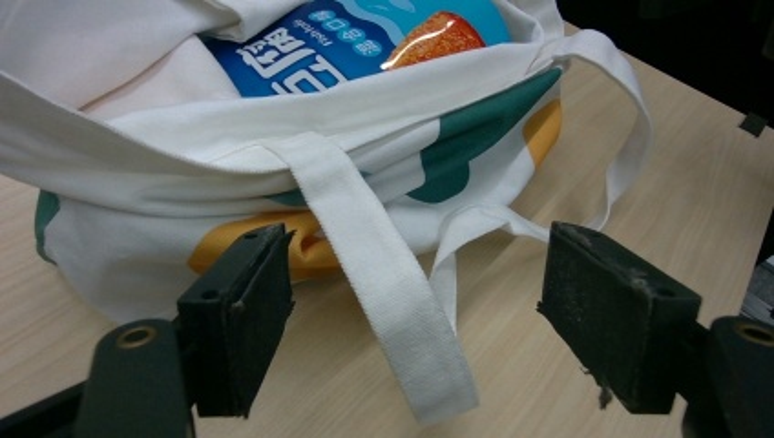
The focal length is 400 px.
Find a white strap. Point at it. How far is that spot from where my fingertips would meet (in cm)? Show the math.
Where the fingertips would meet: at (421, 245), depth ≈ 11.4 cm
White strap: at (382, 292), depth ≈ 12.8 cm
Forward = object depth − fingertip depth = 12.8 − 11.4 = 1.4 cm
Right of the fingertips ≈ -1.1 cm
Down from the fingertips ≈ 1.6 cm
Distance = √(forward² + right² + down²) = √(1.4² + (-1.1)² + 1.6²) = 2.4 cm
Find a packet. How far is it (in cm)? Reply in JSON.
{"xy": [366, 42], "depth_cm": 23.6}
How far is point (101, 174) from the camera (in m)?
0.14
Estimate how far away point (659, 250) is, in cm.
29.2
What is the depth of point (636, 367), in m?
0.07
